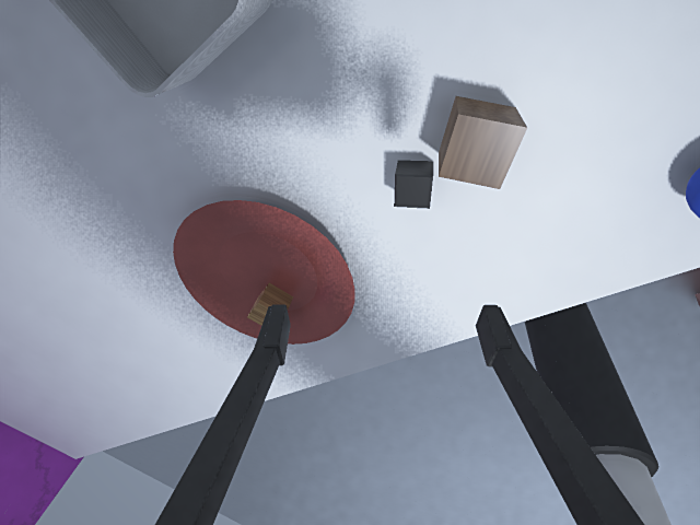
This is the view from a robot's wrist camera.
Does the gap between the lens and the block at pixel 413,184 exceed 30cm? Nope
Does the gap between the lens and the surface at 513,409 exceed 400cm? Nope
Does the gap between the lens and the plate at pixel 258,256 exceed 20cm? Yep
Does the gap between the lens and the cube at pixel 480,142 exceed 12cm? Yep
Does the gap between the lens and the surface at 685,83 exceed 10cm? Yep
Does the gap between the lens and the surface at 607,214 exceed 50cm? Nope
